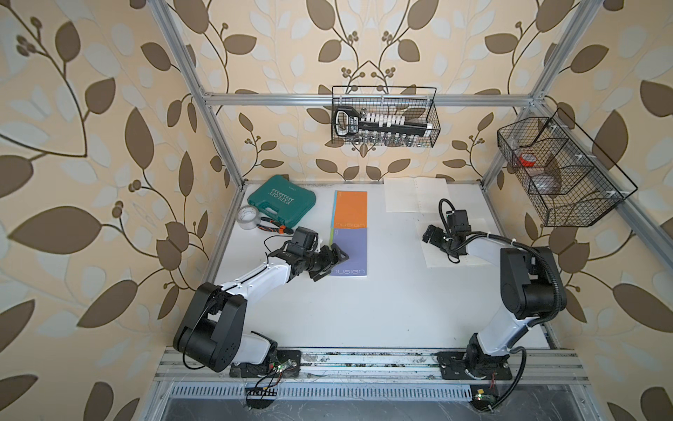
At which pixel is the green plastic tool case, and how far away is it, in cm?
(277, 199), 110.6 cm
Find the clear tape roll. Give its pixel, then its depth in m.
(248, 216), 1.103 m
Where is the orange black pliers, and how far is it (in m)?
(280, 229), 1.051 m
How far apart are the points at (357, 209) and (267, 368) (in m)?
0.662
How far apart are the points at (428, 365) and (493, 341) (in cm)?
24.4
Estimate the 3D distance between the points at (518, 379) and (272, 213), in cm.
97.9
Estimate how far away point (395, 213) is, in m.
1.110
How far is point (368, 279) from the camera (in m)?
0.932
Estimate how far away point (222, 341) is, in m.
0.427
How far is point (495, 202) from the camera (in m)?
1.217
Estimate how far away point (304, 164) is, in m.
1.196
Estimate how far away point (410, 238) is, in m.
1.030
